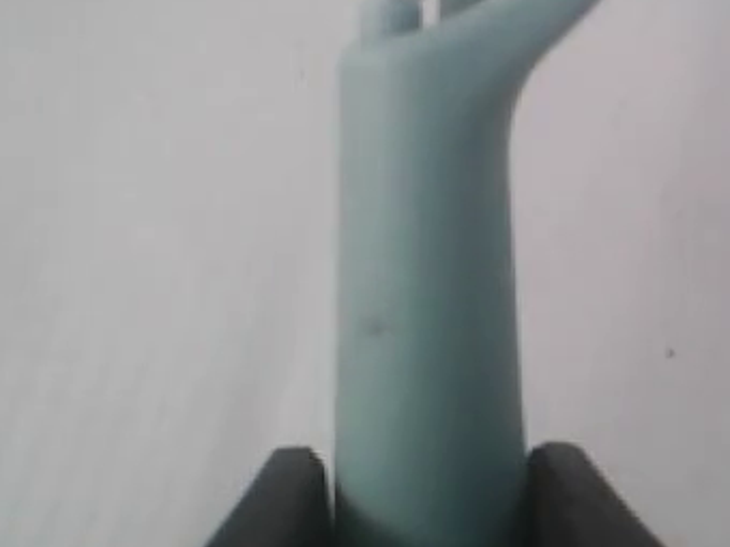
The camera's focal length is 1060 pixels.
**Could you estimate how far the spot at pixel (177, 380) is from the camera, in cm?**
20.3 cm

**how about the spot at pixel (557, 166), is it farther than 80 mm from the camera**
yep

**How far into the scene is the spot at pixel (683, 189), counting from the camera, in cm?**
19.9 cm

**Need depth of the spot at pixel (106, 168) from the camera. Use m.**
0.197 m

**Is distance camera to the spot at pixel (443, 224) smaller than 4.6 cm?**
nope

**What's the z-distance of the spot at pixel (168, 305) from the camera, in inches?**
7.9 in

